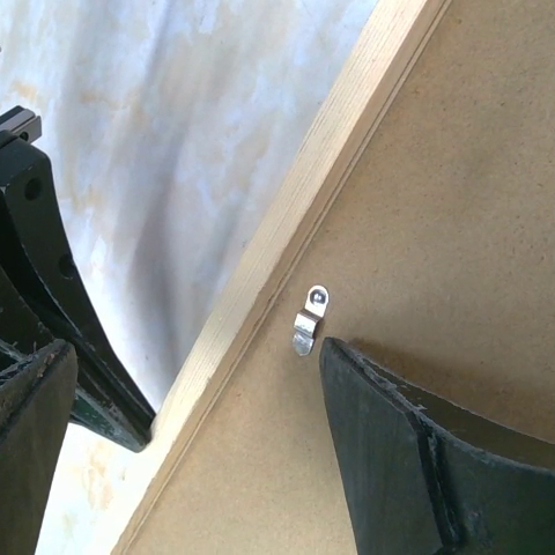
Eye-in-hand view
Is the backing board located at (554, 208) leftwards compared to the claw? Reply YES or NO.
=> NO
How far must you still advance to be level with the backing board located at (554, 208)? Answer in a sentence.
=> Only counting the approach direction, the backing board located at (554, 208) is forward of the fingertip plane by 0.9cm.
